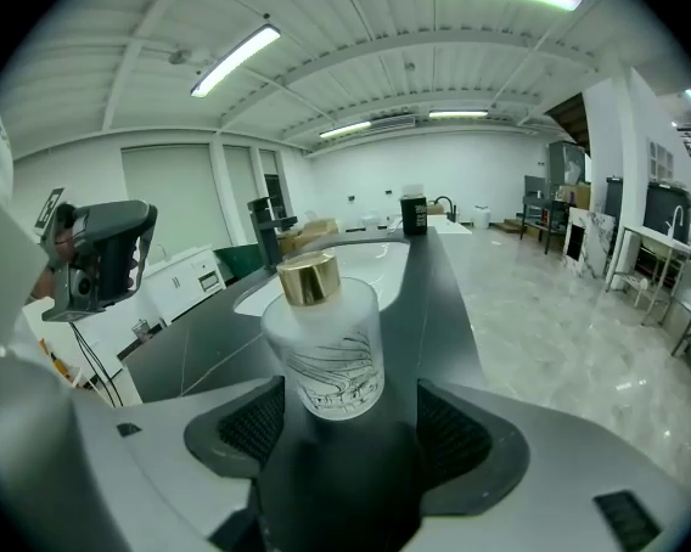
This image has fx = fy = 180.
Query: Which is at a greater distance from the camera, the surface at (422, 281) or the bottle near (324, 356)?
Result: The surface at (422, 281)
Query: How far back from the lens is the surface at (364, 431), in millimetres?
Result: 92 mm
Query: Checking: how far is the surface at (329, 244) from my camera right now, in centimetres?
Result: 69.3 cm
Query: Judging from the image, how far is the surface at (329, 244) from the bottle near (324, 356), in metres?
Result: 0.627 m
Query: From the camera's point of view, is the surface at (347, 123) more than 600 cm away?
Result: No
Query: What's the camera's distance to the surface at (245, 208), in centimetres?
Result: 374.5 cm
